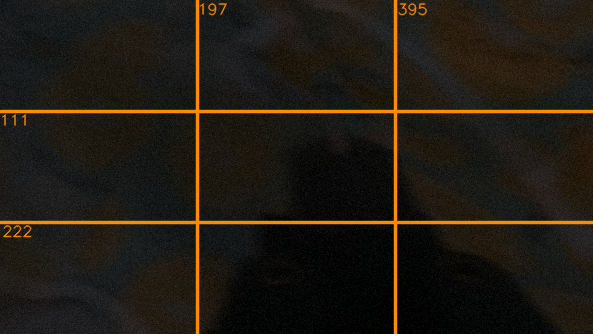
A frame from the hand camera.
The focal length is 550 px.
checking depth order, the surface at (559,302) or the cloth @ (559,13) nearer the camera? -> surface at (559,302)
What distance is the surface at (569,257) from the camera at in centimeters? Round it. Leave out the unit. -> 21
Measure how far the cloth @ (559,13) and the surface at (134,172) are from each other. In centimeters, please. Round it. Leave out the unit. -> 19
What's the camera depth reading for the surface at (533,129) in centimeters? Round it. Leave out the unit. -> 22
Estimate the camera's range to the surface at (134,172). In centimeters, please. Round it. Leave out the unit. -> 23
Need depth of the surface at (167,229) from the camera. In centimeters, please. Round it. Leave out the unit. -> 22
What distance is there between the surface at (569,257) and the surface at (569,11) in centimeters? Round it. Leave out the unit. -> 10
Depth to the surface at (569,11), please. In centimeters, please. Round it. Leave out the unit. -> 23
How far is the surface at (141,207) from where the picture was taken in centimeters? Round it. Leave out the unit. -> 23
